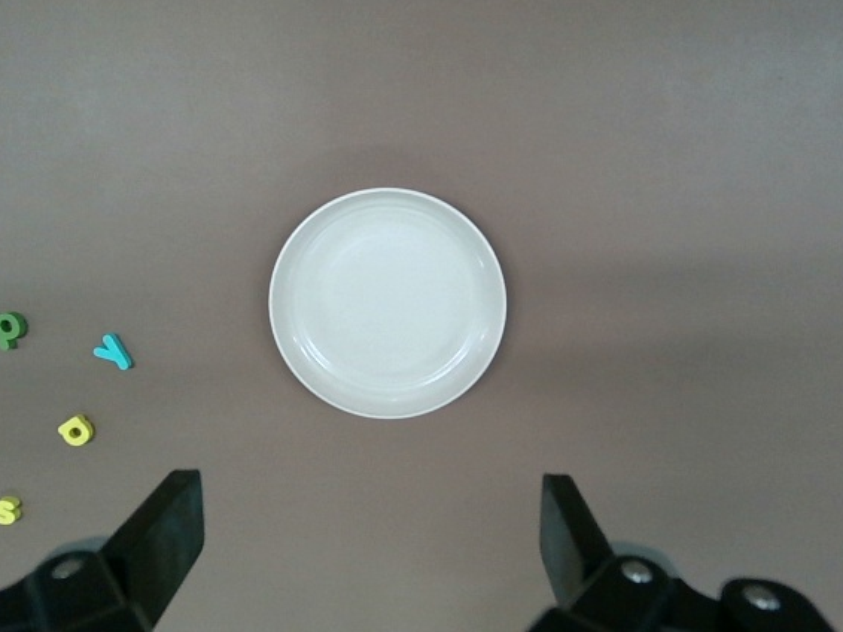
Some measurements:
Q1. Give your best guess for how wide the plate at pixel (x=389, y=295) is. I need it in centimetres. Reply in plain English.
A1. 19.7 centimetres or so.

Q2. How far does the plate at pixel (x=389, y=295) lie from the point of view of this shot? I need it in centimetres. Reply in plain English.
A2. It's 50.0 centimetres away.

